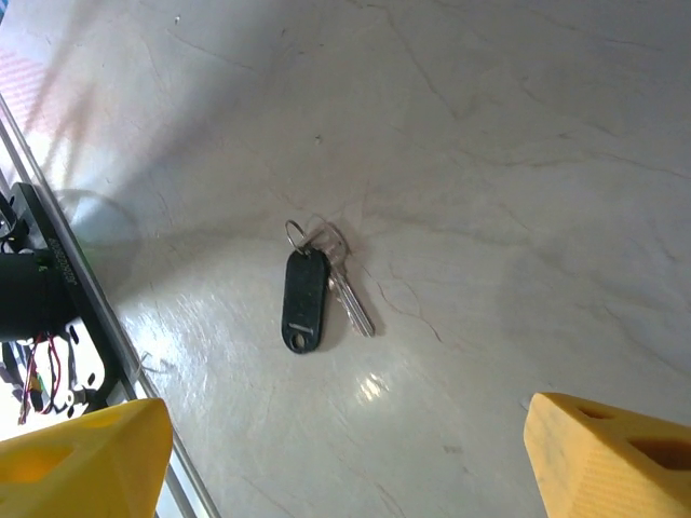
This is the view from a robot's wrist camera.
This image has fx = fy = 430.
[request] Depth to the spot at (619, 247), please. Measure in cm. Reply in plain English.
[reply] In this image, the depth of the spot at (619, 247) is roughly 12.9 centimetres.
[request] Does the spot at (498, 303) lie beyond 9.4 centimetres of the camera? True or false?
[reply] True
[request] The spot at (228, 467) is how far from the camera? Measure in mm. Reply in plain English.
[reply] The estimated depth of the spot at (228, 467) from the camera is 215 millimetres.
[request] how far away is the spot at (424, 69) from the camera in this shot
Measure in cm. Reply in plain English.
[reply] The camera sees the spot at (424, 69) at a depth of 16.5 centimetres.
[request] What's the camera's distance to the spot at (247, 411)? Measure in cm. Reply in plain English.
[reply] The spot at (247, 411) lies at roughly 20.9 centimetres from the camera.
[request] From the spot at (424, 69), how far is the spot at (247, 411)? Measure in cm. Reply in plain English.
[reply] Taking depth into account, the spot at (424, 69) and the spot at (247, 411) are 17.5 centimetres apart.
